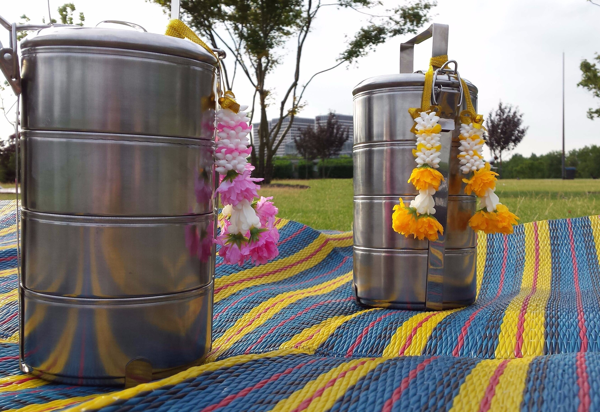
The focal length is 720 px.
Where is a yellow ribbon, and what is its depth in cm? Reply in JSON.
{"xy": [191, 35], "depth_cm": 61.3}
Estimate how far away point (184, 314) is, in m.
0.588
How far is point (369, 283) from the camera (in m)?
0.788
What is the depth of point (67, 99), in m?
0.546
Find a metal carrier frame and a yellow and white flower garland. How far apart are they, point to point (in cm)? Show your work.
Metal carrier frame: at (443, 165), depth ≈ 74.2 cm
Yellow and white flower garland: at (431, 177), depth ≈ 71.4 cm
Gap in the image plane ≈ 2.2 cm
Depth gap = 74.2 − 71.4 = 2.8 cm
Straight-line distance = √(gap in the image plane² + depth gap²) = √(2.2² + 2.8²) = 3.6 cm
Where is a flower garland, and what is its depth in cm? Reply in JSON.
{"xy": [233, 185], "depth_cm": 59.6}
